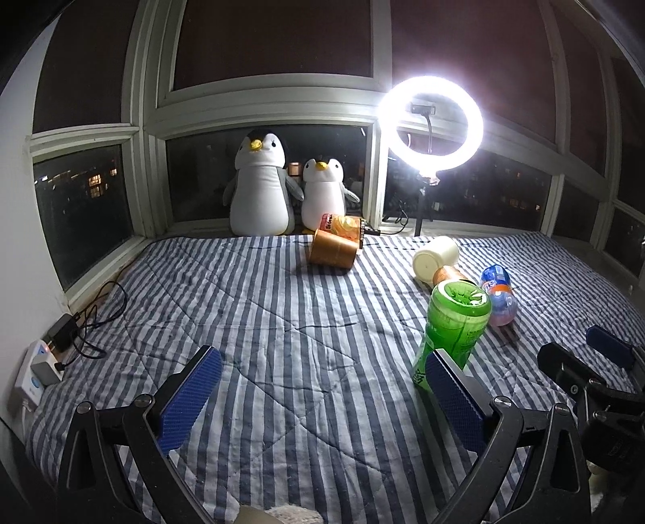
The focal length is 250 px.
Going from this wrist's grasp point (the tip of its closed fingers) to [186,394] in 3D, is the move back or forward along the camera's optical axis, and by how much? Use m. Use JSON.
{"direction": "back", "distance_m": 0.052}

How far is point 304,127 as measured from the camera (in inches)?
26.05

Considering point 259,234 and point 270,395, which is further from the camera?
point 259,234

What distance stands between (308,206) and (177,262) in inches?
15.15

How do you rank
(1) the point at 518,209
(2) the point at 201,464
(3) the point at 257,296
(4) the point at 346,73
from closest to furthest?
1. (2) the point at 201,464
2. (3) the point at 257,296
3. (4) the point at 346,73
4. (1) the point at 518,209

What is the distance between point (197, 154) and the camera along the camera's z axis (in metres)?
0.685

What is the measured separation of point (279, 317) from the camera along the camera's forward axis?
38.5 cm

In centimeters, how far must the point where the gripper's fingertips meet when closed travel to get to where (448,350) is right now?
12.6

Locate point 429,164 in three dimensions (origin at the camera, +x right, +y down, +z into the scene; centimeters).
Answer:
(30.6, -32.0, 61.8)

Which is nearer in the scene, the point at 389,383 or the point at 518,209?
the point at 389,383

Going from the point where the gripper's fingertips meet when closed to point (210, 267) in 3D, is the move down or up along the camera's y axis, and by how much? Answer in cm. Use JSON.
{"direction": "up", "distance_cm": 5.3}

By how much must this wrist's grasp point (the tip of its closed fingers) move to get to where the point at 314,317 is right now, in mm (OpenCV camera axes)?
(-15, 32, 258)

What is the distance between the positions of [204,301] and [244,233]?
0.301 metres

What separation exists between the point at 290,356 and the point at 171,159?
79.4 centimetres

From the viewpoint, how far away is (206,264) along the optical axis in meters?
0.529

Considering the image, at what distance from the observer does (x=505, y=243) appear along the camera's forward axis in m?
0.675

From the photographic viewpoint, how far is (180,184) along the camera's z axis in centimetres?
73.0

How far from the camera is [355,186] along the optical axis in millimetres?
765

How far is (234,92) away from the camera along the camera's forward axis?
1.756 ft

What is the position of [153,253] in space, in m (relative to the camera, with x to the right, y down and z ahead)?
(-0.472, -0.061, 0.572)

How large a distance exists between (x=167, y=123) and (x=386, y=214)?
0.786 metres

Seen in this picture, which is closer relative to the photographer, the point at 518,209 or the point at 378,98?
the point at 378,98

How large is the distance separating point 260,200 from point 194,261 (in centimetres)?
23.7

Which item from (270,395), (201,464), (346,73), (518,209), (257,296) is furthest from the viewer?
(518,209)

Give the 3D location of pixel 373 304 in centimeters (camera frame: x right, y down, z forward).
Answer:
(8.5, 5.1, 42.0)

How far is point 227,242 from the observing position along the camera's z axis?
0.627 metres

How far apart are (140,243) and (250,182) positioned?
0.445 m
